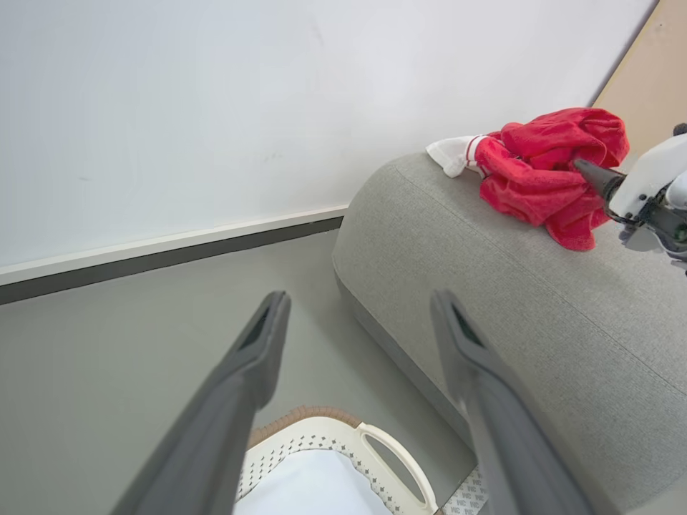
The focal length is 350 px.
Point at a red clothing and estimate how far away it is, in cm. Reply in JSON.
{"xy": [537, 190], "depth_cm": 41.3}
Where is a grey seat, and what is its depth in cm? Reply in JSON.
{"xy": [617, 335], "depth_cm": 36.9}
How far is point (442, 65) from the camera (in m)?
0.79
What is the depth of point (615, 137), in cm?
39.2
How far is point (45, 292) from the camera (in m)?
0.56
